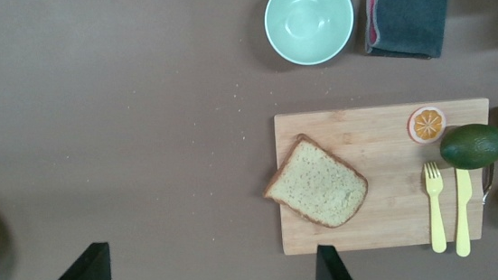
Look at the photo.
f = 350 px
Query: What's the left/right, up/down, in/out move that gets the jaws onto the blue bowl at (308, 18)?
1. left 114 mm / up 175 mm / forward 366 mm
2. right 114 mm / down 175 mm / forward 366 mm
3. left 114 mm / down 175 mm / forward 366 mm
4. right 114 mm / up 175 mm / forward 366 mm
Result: 4
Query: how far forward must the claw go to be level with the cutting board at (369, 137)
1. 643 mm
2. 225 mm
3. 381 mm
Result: 3
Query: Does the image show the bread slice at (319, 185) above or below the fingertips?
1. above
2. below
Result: 1
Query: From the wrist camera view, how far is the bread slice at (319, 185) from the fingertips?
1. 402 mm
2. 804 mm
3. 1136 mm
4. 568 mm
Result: 1
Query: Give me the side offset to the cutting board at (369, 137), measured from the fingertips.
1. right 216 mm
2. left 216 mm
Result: 1
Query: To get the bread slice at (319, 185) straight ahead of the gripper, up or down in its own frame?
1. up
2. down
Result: 2
